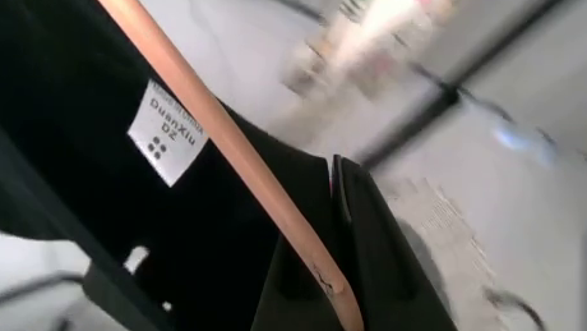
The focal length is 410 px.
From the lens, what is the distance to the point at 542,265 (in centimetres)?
131.7

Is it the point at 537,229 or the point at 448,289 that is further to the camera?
the point at 537,229

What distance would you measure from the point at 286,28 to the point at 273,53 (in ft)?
0.353

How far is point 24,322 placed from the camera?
934 mm

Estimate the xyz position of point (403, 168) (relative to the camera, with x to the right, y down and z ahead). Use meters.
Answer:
(0.356, 0.009, 1.329)

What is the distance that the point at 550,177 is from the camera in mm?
1455

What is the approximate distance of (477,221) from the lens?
1.318 metres

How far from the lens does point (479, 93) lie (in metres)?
1.446

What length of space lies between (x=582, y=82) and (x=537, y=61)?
13.4 cm

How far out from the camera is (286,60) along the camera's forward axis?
1352mm

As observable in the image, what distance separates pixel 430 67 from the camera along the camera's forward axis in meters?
1.395

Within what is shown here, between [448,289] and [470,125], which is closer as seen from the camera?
[448,289]

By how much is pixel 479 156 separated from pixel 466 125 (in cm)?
11.7

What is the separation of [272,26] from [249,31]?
82 mm

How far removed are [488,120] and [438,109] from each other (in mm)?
1098

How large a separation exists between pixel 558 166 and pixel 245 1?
1247 millimetres

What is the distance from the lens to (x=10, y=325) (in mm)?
927

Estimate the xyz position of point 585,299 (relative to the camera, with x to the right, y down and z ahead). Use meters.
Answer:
(0.953, 0.437, 1.308)

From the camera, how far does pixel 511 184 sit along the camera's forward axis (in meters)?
1.402

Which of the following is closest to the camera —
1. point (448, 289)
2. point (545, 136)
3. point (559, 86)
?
point (448, 289)

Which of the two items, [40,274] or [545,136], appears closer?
[40,274]

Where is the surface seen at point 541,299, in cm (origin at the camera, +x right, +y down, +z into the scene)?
(78.5, 42.3, 126.9)

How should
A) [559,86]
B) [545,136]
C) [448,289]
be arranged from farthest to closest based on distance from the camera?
[545,136], [559,86], [448,289]
